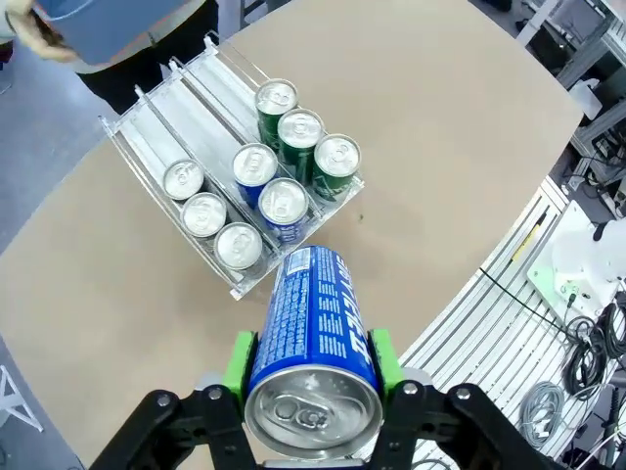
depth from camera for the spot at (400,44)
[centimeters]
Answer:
58.6 cm.
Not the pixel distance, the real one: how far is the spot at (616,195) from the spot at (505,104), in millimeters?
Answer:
1672 mm.
